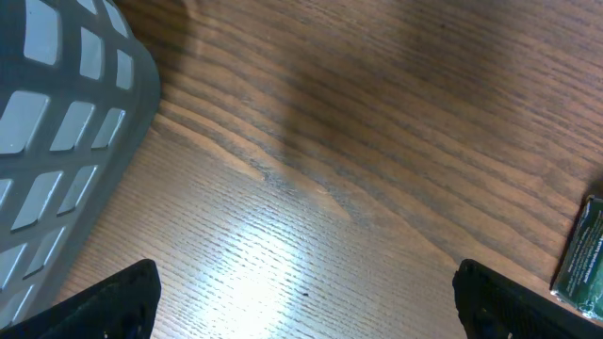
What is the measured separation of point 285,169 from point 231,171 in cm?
3.5

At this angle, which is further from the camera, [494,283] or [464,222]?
[464,222]

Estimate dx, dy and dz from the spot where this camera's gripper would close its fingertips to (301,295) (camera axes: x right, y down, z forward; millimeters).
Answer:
(-1, 47, 103)

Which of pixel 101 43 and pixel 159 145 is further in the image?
pixel 159 145

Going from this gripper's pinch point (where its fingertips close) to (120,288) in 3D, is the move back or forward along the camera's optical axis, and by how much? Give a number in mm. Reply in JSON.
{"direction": "back", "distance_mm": 19}

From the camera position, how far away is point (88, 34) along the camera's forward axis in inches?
4.72

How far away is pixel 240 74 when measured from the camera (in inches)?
7.63

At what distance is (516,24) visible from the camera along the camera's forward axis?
177 mm

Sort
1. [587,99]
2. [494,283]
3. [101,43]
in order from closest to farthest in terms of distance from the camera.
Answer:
[494,283] → [101,43] → [587,99]

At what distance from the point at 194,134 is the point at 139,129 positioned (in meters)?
0.03

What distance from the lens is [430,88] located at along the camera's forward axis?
7.23 inches

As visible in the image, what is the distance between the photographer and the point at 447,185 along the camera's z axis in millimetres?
186

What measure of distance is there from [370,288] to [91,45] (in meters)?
0.19

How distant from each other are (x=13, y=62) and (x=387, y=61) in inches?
6.69

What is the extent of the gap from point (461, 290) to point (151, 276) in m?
0.09

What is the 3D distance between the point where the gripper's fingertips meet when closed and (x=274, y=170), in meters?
0.11

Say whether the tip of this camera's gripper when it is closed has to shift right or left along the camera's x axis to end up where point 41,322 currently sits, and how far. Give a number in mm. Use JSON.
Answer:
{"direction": "left", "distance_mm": 50}

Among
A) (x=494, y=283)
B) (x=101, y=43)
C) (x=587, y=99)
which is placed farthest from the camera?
(x=587, y=99)

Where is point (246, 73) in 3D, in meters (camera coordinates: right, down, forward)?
(-0.037, -0.061, 0.194)

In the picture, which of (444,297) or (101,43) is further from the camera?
(444,297)

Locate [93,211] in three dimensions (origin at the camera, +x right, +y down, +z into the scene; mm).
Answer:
(-136, 27, 196)

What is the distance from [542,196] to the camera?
0.18m

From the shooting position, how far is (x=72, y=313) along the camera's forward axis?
0.06 m

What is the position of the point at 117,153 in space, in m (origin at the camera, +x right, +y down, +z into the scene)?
(-0.109, -0.010, 0.177)

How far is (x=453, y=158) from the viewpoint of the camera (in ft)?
0.60

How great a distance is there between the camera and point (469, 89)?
0.595 feet

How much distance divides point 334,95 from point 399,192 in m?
0.07
